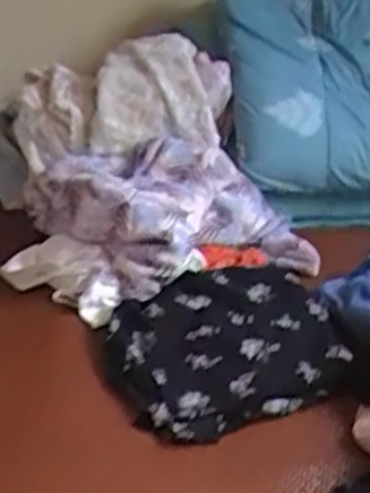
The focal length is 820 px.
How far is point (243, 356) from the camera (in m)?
0.93
